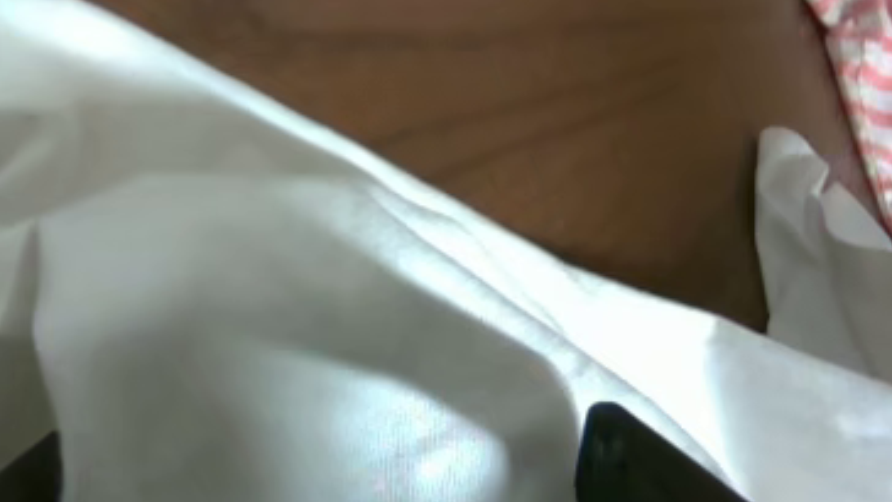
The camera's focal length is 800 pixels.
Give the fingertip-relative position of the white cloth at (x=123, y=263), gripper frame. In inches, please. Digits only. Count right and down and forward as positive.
-0.9, -0.8, +0.4

